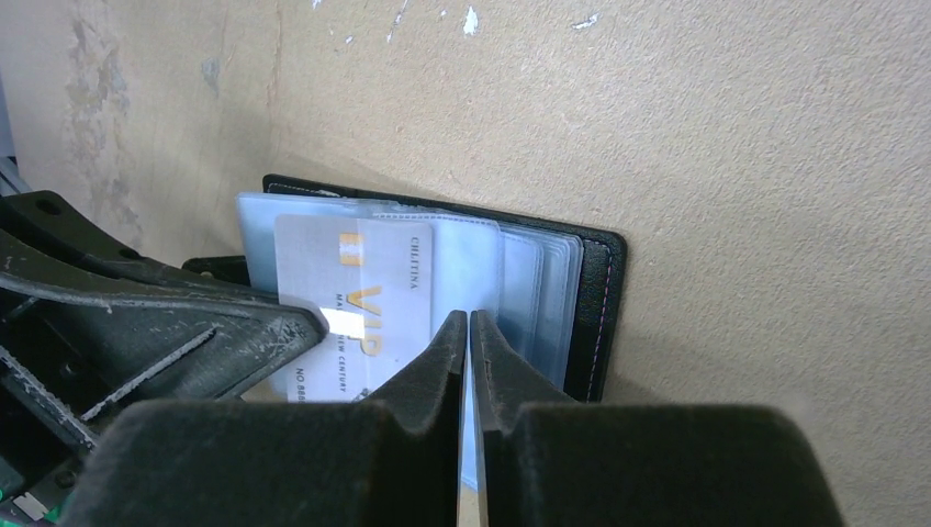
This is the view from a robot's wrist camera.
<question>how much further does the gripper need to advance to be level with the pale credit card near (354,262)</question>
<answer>2.1 cm</answer>
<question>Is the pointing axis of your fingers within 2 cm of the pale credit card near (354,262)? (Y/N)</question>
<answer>N</answer>
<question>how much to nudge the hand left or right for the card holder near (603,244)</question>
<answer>3.6 cm right</answer>
